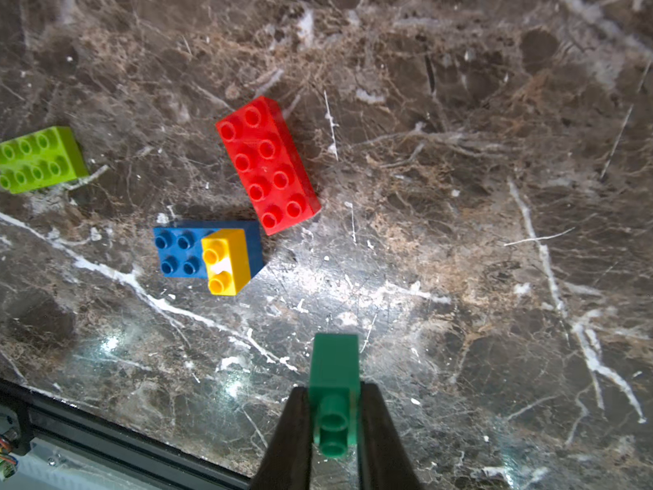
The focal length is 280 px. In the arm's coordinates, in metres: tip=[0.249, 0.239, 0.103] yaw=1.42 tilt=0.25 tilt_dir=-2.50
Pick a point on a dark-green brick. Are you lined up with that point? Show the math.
Dark-green brick: pixel (334, 364)
Going straight down, the gripper lands at: (336, 400)
Offset right in the image ≈ 0.000 m
Offset up in the image ≈ 0.015 m
Image right, in the arm's axes = (cos(yaw), sin(yaw)) = (cos(1.42), sin(1.42)) = (0.150, 0.989)
Image up, in the arm's axes = (-sin(yaw), cos(yaw)) = (-0.989, 0.150)
Move = offset right * image right + offset up * image up = 0.000 * (0.150, 0.989) + 0.015 * (-0.989, 0.150) = (-0.015, 0.002) m
New position = tip + move = (0.249, 0.239) + (-0.015, 0.002) = (0.234, 0.241) m
Length of the move = sqrt((-0.015)^2 + 0.002^2) = 0.015 m
Lined up (within 0.02 m)? 0.015 < 0.02, so yes
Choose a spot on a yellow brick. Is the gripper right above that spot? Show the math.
Yellow brick: pixel (225, 261)
Going straight down, the gripper lands at: (336, 400)
Offset right in the image ≈ -0.072 m
Offset up in the image ≈ 0.022 m
Image right, in the arm's axes = (cos(yaw), sin(yaw)) = (cos(1.42), sin(1.42)) = (0.150, 0.989)
Image up, in the arm's axes = (-sin(yaw), cos(yaw)) = (-0.989, 0.150)
Move = offset right * image right + offset up * image up = -0.072 * (0.150, 0.989) + 0.022 * (-0.989, 0.150) = (-0.033, -0.068) m
New position = tip + move = (0.249, 0.239) + (-0.033, -0.068) = (0.216, 0.171) m
Length of the move = sqrt((-0.033)^2 + (-0.068)^2) = 0.076 m
Lined up (within 0.02 m)? 0.076 >= 0.02, so no
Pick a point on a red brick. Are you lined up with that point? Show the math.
Red brick: pixel (268, 165)
Going straight down, the gripper lands at: (336, 400)
Offset right in the image ≈ -0.052 m
Offset up in the image ≈ 0.070 m
Image right, in the arm's axes = (cos(yaw), sin(yaw)) = (cos(1.42), sin(1.42)) = (0.150, 0.989)
Image up, in the arm's axes = (-sin(yaw), cos(yaw)) = (-0.989, 0.150)
Move = offset right * image right + offset up * image up = -0.052 * (0.150, 0.989) + 0.070 * (-0.989, 0.150) = (-0.077, -0.041) m
New position = tip + move = (0.249, 0.239) + (-0.077, -0.041) = (0.172, 0.198) m
Length of the move = sqrt((-0.077)^2 + (-0.041)^2) = 0.087 m
Lined up (within 0.02 m)? 0.087 >= 0.02, so no
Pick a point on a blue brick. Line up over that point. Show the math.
Blue brick: pixel (180, 255)
Going straight down, the gripper lands at: (336, 400)
Offset right in the image ≈ -0.117 m
Offset up in the image ≈ 0.017 m
Image right, in the arm's axes = (cos(yaw), sin(yaw)) = (cos(1.42), sin(1.42)) = (0.150, 0.989)
Image up, in the arm's axes = (-sin(yaw), cos(yaw)) = (-0.989, 0.150)
Move = offset right * image right + offset up * image up = -0.117 * (0.150, 0.989) + 0.017 * (-0.989, 0.150) = (-0.034, -0.113) m
New position = tip + move = (0.249, 0.239) + (-0.034, -0.113) = (0.215, 0.126) m
Length of the move = sqrt((-0.034)^2 + (-0.113)^2) = 0.118 m
Lined up before the move (within 0.02 m)? 0.118 >= 0.02, so no
